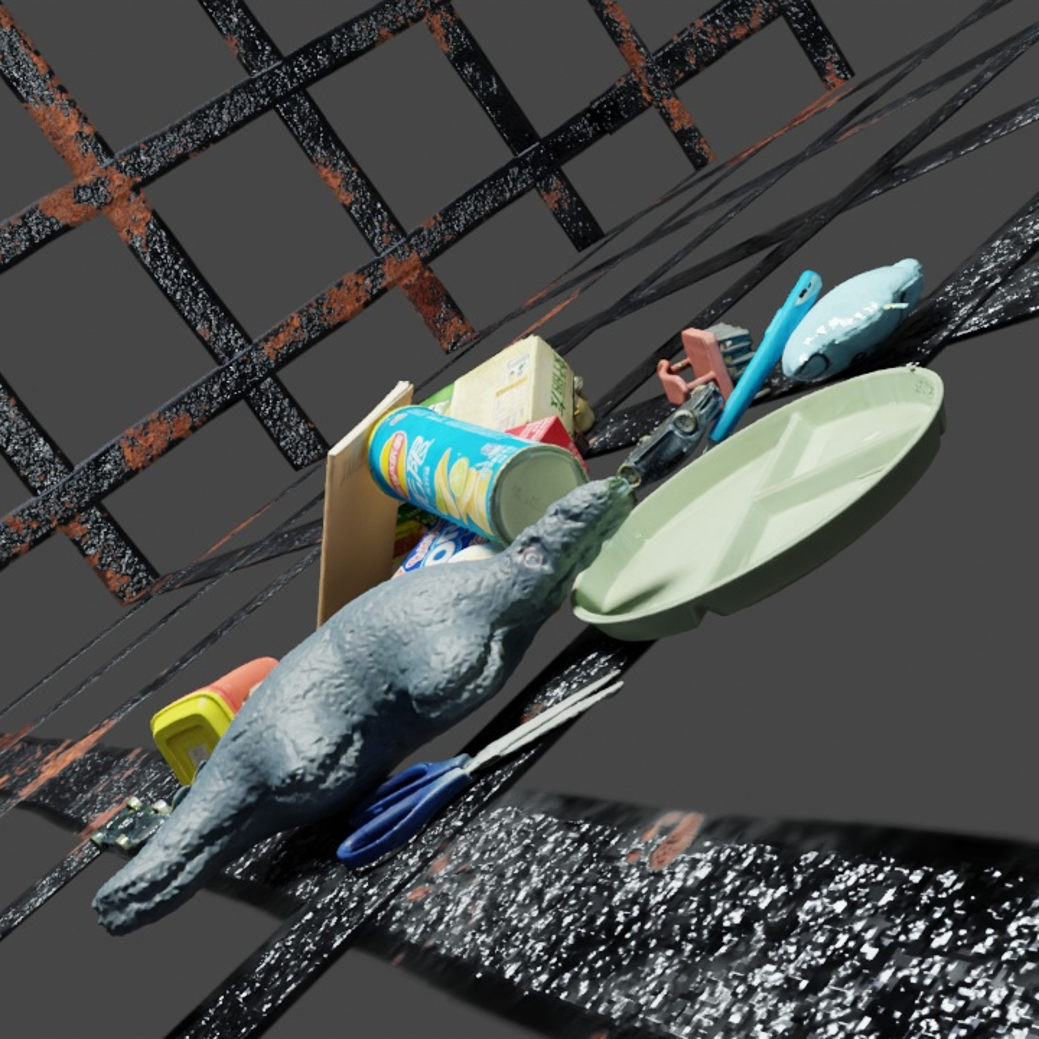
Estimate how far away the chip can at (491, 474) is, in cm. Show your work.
Edges: (378, 422), (584, 484)
Physical size across the view ≈ 14.2 cm
Apparent size = √((584 - 378)² + (484 - 422)²) = 215 px
Focal length ≈ 1320 px
Depth = focal length × physical size / apparent size = 1320 × 14.2 / 215 = 87.2 cm
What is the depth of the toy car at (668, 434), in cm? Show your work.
Edges: (627, 484), (720, 394)
Physical size across the view ≈ 9.2 cm
Apparent size = √((720 - 627)² + (484 - 394)²) = 129 px
Depth = focal length × physical size / apparent size = 1320 × 9.2 / 129 = 94.1 cm
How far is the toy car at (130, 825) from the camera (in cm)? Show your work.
Edges: (107, 850), (158, 799)
Physical size across the view ≈ 5.1 cm
Apparent size = √((158 - 107)² + (850 - 799)²) = 72 px
Depth = focal length × physical size / apparent size = 1320 × 5.1 / 72 = 93.5 cm
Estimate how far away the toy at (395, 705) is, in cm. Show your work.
Edges: (93, 897), (631, 489)
Physical size across the view ≈ 37.5 cm
Apparent size = √((631 - 93)² + (897 - 489)²) = 675 px
Depth = focal length × physical size / apparent size = 1320 × 37.5 / 675 = 73.3 cm
